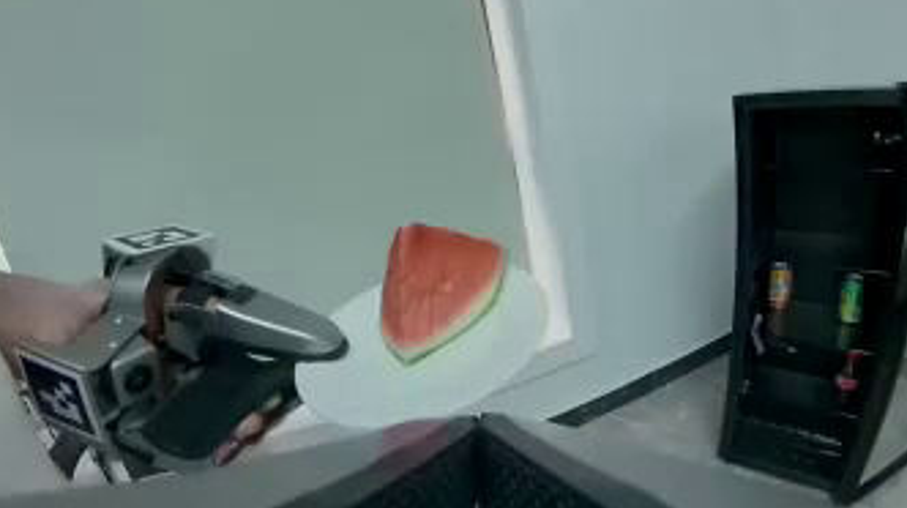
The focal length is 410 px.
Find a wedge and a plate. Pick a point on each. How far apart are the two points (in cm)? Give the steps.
Wedge: pixel (441, 285), depth ≈ 22.6 cm
Plate: pixel (487, 340), depth ≈ 21.3 cm
Offset across the image ≈ 3.8 cm
Depth offset = 22.6 - 21.3 = 1.3 cm
Straight-line distance = √(offset across the image² + depth offset²) = √(3.8² + 1.3²) = 4.0 cm
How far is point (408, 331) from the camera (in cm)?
21.5
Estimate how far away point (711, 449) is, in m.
1.172
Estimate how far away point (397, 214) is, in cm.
116.5
